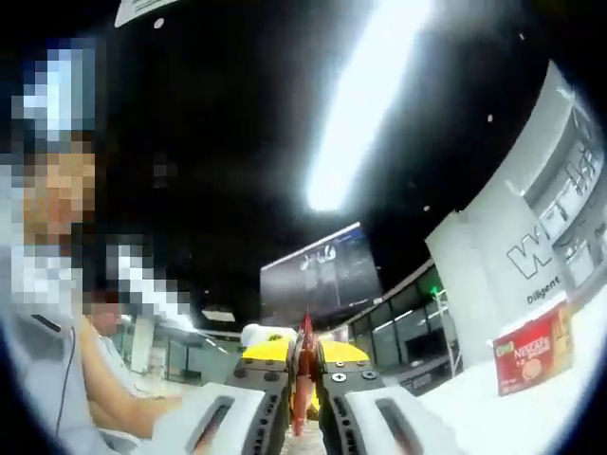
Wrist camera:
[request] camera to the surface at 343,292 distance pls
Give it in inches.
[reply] 29.1 in
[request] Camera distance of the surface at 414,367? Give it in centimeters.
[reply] 173.2 cm
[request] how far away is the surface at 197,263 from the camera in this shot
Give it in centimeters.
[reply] 312.9 cm
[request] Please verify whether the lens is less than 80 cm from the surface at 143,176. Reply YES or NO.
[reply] NO
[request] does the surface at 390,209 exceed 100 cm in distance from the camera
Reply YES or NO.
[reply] YES
